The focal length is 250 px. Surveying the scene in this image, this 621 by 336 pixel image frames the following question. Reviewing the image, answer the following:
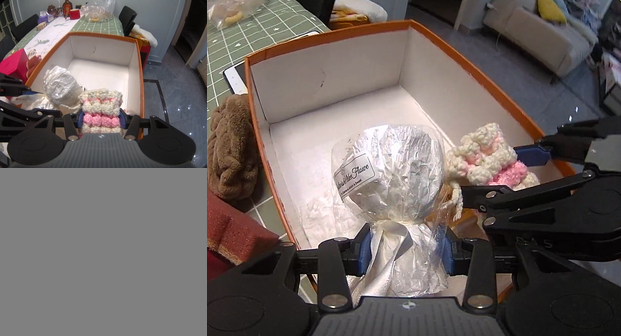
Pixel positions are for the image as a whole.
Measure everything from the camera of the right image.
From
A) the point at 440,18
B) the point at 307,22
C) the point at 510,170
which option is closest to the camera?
the point at 510,170

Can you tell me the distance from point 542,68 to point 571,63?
1.149ft

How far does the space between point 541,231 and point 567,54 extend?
2.235m

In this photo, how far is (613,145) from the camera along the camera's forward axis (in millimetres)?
116

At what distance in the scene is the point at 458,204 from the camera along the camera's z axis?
0.165 metres

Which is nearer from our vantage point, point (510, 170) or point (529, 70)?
point (510, 170)

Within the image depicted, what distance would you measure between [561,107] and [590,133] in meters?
1.999

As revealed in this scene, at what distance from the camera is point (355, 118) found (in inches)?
12.29

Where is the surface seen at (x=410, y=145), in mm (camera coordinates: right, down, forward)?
(-2, -12, 137)

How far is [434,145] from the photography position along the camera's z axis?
14.5 cm

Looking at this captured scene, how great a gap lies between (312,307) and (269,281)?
0.66 inches

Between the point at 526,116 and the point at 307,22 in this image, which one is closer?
the point at 526,116

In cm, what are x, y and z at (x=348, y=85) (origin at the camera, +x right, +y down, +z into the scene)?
(-8.6, -10.9, 30.9)

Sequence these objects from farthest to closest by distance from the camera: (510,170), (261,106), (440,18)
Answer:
(440,18), (261,106), (510,170)

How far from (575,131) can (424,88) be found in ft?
0.681

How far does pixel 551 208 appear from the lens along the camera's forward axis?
10.3 centimetres

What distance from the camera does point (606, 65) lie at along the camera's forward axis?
2.148 metres

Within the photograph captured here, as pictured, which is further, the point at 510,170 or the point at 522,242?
the point at 510,170

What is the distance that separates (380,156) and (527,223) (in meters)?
0.081

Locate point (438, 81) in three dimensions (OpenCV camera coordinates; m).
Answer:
(0.030, -0.106, 0.292)

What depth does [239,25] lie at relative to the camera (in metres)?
0.430

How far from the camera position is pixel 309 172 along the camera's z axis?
10.19 inches

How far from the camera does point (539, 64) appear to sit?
2091 millimetres
